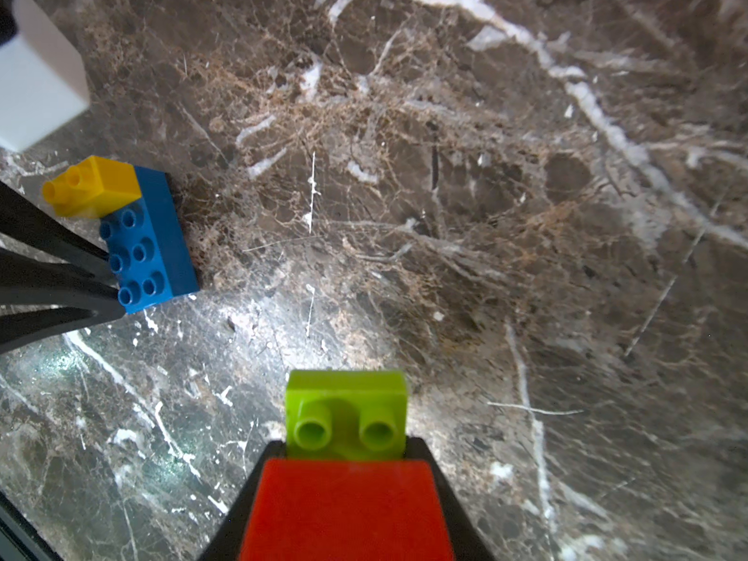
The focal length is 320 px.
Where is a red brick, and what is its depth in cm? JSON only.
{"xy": [345, 509], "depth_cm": 6.1}
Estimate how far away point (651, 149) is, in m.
0.117
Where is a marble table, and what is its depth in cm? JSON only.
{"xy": [484, 237], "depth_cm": 13.5}
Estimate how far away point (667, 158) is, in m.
0.116
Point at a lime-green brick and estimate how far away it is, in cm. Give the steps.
Pixel: (345, 395)
Edge pixels: (285, 414), (406, 416)
Size in the image = sqrt((406 - 285)^2 + (416 - 414)^2) = 121 px
True size ≈ 3.1 cm
Distance = focal length * true size / size in the image = 320 * 3.1 / 121 = 8.2 cm
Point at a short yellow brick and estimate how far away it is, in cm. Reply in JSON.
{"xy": [97, 187], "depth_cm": 14.1}
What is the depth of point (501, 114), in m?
0.129
